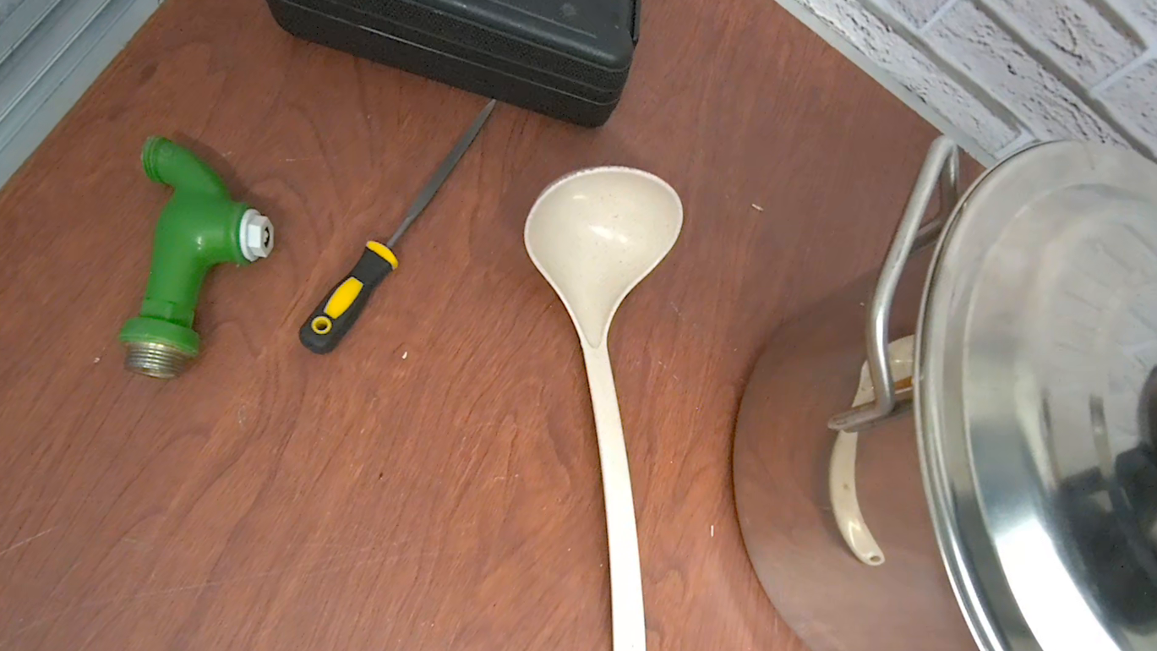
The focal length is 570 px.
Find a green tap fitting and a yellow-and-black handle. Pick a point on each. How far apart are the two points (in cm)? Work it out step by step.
Green tap fitting: pixel (210, 229), depth ≈ 26.3 cm
Yellow-and-black handle: pixel (334, 317), depth ≈ 28.3 cm
Gap across the image ≈ 5.9 cm
Depth gap = 28.3 − 26.3 = 2.0 cm
Straight-line distance = √(gap across the image² + depth gap²) = √(5.9² + 2.0²) = 6.2 cm
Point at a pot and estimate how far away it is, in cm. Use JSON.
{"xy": [976, 542], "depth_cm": 19.3}
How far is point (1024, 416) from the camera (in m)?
0.202
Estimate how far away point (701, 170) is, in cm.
39.1
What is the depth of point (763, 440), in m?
0.318
